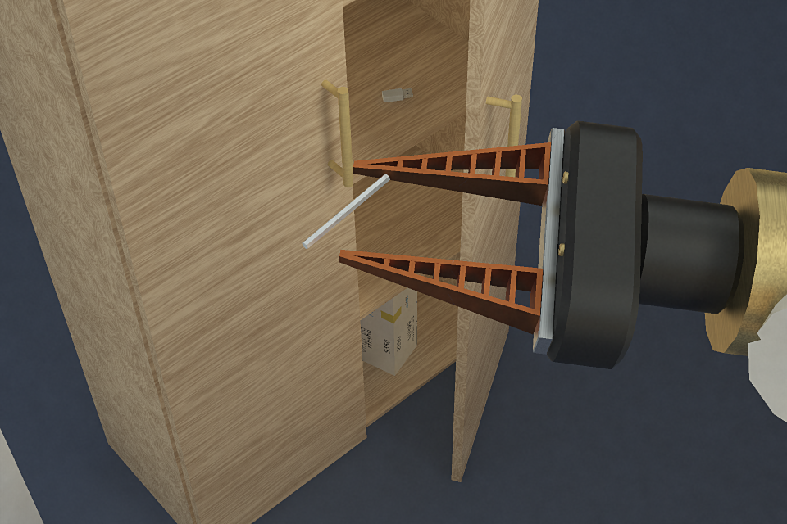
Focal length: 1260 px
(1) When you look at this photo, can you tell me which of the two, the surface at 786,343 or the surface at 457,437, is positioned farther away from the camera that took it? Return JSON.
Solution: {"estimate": "surface at 457,437"}
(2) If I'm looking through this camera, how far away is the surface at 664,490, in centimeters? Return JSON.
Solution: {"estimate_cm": 176}
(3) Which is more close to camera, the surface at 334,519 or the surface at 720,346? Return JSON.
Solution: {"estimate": "surface at 720,346"}
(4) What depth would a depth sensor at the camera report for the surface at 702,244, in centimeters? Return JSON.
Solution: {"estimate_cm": 50}
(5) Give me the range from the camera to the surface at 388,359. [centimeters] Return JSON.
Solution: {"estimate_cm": 186}
